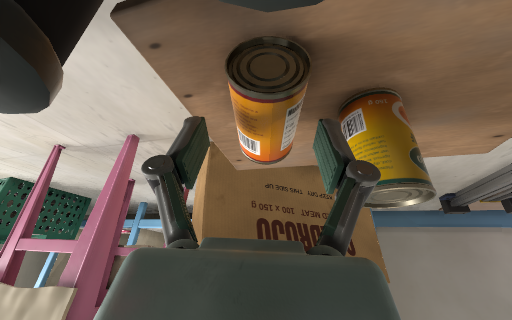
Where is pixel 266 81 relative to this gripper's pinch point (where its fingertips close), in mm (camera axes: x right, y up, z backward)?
(3, 32, 17)

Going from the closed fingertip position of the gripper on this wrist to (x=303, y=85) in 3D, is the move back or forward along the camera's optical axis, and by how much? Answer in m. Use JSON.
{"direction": "back", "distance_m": 0.021}

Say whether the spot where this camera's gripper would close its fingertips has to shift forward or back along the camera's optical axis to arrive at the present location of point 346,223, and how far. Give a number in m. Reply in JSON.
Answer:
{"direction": "back", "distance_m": 0.054}

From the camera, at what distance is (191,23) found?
128 mm

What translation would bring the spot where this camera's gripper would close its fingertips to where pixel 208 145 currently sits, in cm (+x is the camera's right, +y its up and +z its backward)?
(-3.7, -0.4, -0.9)

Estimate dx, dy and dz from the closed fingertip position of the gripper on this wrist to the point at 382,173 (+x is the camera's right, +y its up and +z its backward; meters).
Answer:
(0.083, -0.024, -0.001)

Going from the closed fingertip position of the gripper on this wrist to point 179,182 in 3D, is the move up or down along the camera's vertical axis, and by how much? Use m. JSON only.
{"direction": "down", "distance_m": 0.027}

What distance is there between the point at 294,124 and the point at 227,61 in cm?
6.3

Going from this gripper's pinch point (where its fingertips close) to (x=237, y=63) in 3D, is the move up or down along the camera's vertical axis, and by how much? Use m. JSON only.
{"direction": "up", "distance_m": 0.046}

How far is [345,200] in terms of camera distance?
3.29 inches

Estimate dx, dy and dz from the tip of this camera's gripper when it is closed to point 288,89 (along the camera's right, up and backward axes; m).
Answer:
(0.015, 0.026, 0.021)

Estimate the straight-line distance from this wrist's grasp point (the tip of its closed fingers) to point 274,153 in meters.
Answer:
0.038

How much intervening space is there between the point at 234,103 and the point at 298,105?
0.138 feet

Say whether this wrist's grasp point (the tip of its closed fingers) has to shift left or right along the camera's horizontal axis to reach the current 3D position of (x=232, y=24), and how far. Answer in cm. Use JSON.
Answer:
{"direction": "left", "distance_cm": 1.8}

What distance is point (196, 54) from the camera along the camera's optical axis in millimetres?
147

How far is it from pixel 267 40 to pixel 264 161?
0.094 meters

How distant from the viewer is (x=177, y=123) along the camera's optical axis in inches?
18.03

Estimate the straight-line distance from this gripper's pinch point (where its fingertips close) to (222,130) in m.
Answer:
0.107

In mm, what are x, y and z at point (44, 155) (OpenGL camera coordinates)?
(-681, 14, -645)

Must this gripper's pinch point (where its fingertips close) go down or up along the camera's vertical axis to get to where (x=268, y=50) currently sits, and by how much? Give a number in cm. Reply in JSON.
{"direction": "up", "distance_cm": 5.7}
